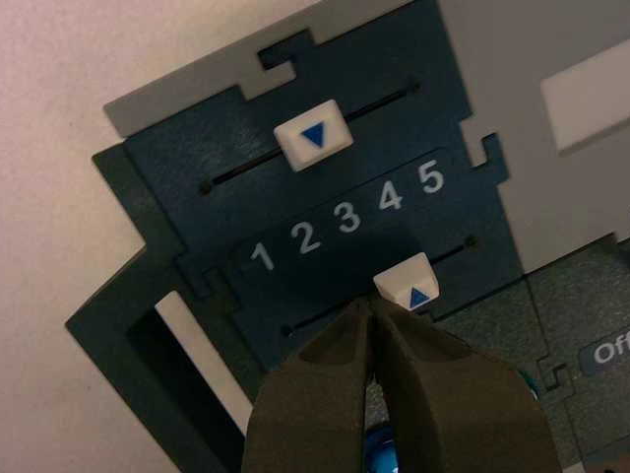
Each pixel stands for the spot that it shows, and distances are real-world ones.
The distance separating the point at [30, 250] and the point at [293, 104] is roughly 6.6in.
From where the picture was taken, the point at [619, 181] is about 5.6in away.
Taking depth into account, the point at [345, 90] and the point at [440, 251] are 2.4in apart.
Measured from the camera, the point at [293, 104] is 5.0in away.
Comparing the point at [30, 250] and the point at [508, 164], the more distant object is the point at [30, 250].
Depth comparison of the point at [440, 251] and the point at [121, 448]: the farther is the point at [121, 448].
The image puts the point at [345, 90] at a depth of 4.9in.
